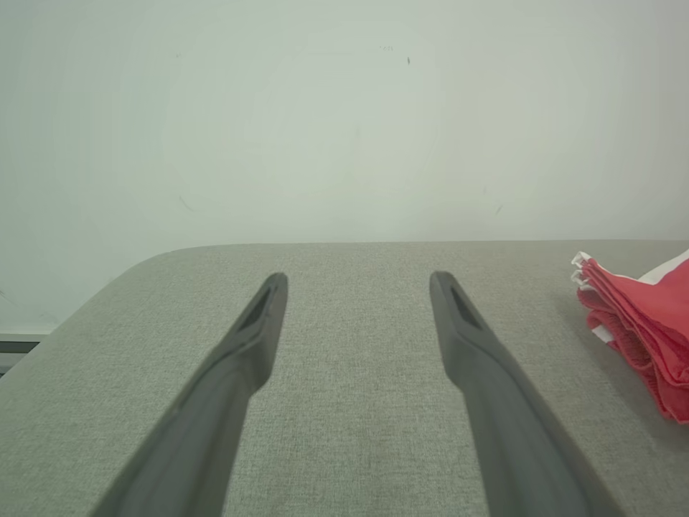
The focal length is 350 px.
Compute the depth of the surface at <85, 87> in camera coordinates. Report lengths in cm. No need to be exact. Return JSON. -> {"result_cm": 59}
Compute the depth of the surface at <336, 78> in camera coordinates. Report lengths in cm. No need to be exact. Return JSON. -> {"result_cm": 58}
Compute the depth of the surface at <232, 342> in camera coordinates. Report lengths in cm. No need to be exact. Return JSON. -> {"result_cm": 8}
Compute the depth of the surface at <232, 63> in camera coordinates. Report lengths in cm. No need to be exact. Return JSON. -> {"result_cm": 57}
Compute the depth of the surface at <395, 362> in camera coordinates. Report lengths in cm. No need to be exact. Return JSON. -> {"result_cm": 27}
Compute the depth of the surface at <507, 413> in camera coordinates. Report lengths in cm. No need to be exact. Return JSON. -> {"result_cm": 7}
